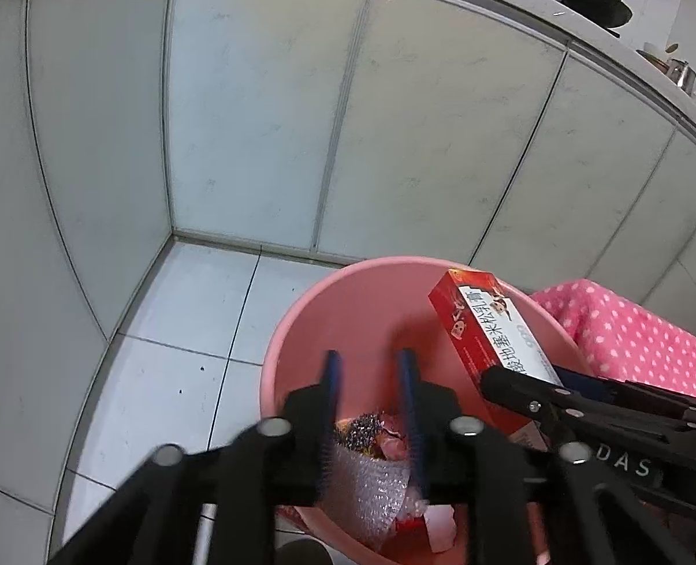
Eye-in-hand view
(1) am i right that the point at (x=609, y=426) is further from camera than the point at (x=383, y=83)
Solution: No
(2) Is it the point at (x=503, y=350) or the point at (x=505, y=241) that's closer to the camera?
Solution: The point at (x=503, y=350)
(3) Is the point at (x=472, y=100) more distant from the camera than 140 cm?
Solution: No
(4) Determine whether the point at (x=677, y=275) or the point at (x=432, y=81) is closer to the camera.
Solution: The point at (x=432, y=81)
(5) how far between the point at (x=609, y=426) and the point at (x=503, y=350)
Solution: Approximately 9.0 cm
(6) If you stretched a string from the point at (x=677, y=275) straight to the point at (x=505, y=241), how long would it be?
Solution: Approximately 71.8 cm
